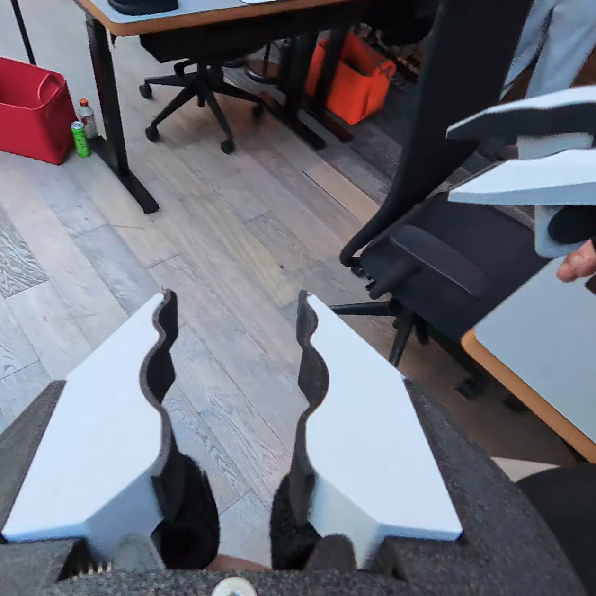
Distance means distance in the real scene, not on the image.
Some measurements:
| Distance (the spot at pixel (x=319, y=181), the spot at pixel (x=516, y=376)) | 64 inches |
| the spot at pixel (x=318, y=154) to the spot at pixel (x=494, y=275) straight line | 52 inches |
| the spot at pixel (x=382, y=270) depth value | 44 inches |
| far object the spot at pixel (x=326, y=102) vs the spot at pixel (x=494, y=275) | The spot at pixel (x=326, y=102) |
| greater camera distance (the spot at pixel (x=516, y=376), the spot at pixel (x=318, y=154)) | The spot at pixel (x=318, y=154) |
